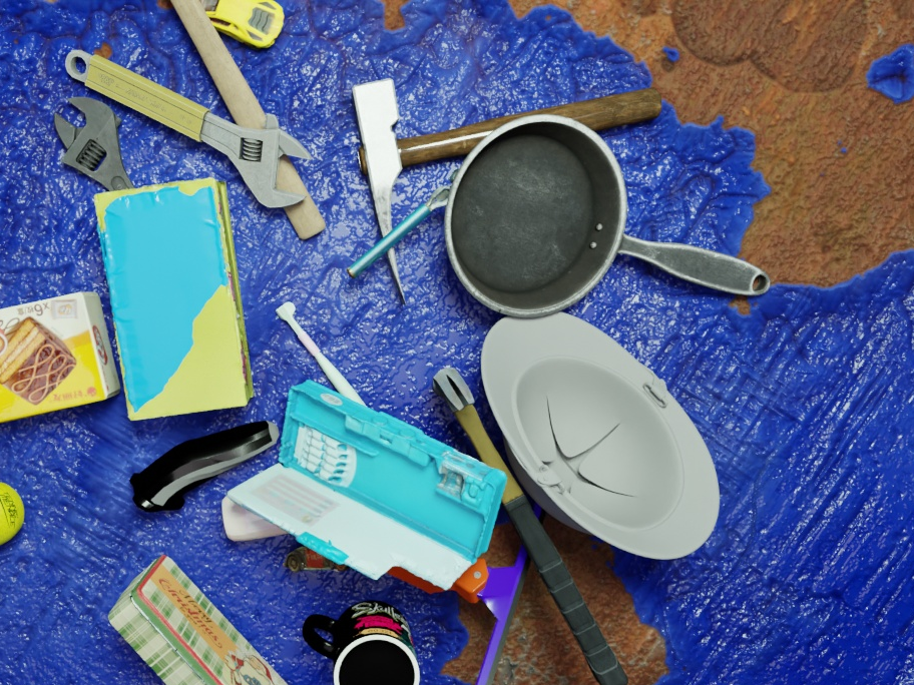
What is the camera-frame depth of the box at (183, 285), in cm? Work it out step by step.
Opposite edges: (158, 184), (189, 413)
Real span across the view ~ 22.3 cm
Span in the image = sqrt((189 - 158)**2 + (413 - 184)**2) = 231 px
Focal length ~ 920 px
Depth = focal length * real span / span in the image = 920 * 22.3 / 231 = 88.8 cm
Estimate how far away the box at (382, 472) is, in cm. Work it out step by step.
Opposite edges: (280, 440), (486, 549)
Real span across the view ~ 21.2 cm
Span in the image = sqrt((486 - 280)**2 + (549 - 440)**2) = 233 px
Depth = focal length * real span / span in the image = 920 * 21.2 / 233 = 83.7 cm
